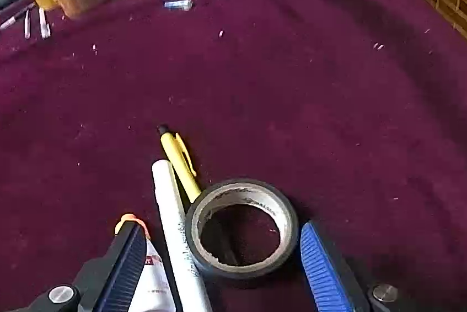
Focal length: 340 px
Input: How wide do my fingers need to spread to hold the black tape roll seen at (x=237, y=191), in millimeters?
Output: 56 millimeters
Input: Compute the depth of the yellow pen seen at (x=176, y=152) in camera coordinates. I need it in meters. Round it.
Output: 0.22 meters
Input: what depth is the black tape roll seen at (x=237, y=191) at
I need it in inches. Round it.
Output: 7 inches
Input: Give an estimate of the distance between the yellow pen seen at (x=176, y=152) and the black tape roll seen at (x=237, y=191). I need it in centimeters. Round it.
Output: 6 centimeters
